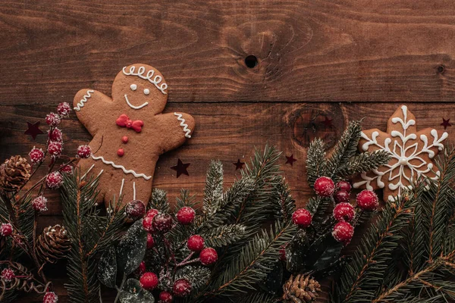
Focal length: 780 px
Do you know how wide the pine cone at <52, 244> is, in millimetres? 31 mm
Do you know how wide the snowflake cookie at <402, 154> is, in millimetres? 72 mm
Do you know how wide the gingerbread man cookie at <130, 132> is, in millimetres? 90 mm
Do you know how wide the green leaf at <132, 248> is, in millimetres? 22 mm
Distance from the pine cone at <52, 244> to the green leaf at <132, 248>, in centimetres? 6.2 cm
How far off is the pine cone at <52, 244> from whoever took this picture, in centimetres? 59.9 cm
